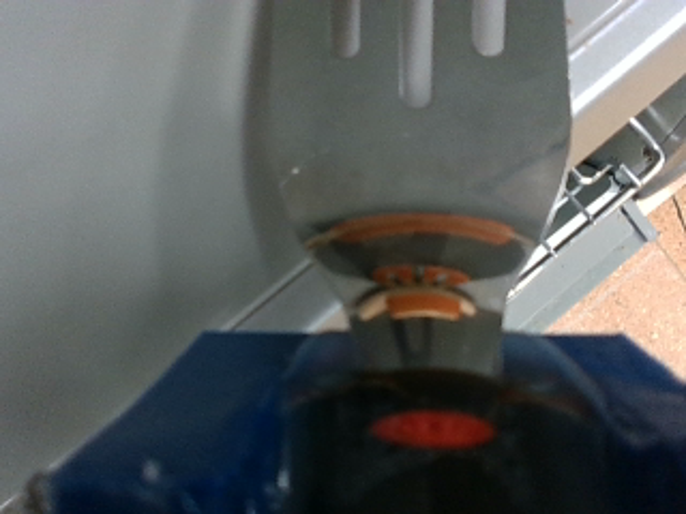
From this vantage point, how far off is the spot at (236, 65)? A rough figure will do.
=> About 11 cm.
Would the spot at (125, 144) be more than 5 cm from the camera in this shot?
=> Yes.
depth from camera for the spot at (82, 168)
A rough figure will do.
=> About 11 cm.
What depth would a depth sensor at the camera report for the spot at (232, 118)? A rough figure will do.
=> About 11 cm.
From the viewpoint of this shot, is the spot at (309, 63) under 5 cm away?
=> No.
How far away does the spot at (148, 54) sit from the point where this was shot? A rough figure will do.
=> About 11 cm.
